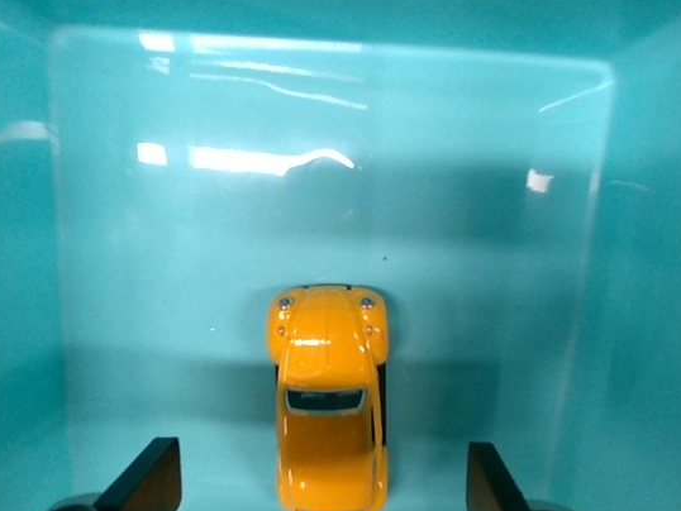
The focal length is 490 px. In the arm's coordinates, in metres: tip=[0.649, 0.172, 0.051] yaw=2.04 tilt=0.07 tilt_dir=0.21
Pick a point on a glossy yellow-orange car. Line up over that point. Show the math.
Glossy yellow-orange car: at (328, 330)
Going straight down, the gripper lands at: (327, 454)
Gap right in the picture ≈ 0.000 m
Gap up in the picture ≈ 0.042 m
Picture right, in the arm's axes = (cos(yaw), sin(yaw)) = (cos(2.04), sin(2.04)) = (-0.452, 0.892)
Picture up, in the arm's axes = (-sin(yaw), cos(yaw)) = (-0.892, -0.452)
Move = gap right × picture right + gap up × picture up = 0.000 × (-0.452, 0.892) + 0.042 × (-0.892, -0.452) = (-0.037, -0.019) m
Target = tip + move = (0.649, 0.172) + (-0.037, -0.019) = (0.612, 0.153) m
Length of the move = √((-0.037)² + (-0.019)²) = 0.042 m
Already lined up (within 0.02 m)? 0.042 ≥ 0.02, so no
